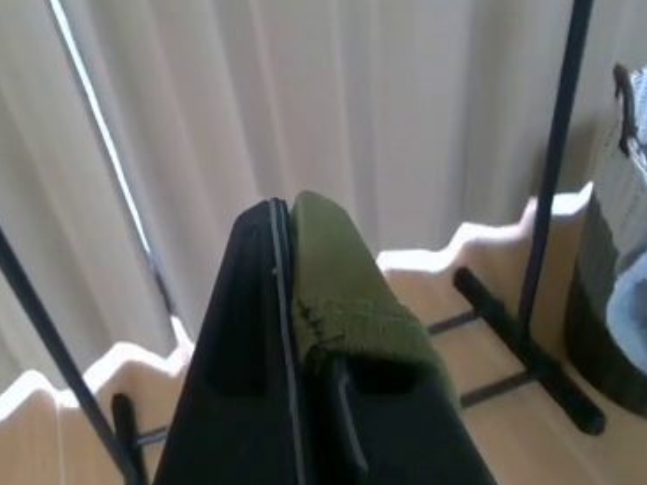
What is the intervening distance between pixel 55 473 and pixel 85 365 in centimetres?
20.6

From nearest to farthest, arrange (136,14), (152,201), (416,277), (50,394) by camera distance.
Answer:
1. (136,14)
2. (152,201)
3. (50,394)
4. (416,277)

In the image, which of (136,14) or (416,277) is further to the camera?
(416,277)

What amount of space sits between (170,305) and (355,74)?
1.766 ft

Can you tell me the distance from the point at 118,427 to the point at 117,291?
249 millimetres

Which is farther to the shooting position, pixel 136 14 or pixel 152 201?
pixel 152 201

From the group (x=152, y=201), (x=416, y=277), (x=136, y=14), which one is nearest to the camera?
(x=136, y=14)

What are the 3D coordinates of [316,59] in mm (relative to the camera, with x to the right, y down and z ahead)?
(-15, -284, 907)

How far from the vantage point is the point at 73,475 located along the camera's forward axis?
982mm

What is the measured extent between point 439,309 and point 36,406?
0.83m

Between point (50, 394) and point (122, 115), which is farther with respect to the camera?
point (50, 394)

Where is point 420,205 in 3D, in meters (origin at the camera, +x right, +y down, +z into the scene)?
(0.187, -0.075, 1.204)

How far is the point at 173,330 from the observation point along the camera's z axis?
113.2 centimetres

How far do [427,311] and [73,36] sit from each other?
0.82 metres

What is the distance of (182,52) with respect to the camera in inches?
32.47

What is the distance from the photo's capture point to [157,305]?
106.4cm

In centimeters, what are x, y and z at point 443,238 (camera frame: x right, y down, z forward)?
(24.6, -0.8, 127.9)

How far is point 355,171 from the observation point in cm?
107.2

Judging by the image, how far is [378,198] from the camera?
1.17 metres

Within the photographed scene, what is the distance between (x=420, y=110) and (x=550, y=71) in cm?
25.2

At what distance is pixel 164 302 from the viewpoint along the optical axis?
1079mm

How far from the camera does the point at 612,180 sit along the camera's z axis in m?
0.87

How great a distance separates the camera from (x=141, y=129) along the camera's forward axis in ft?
2.81
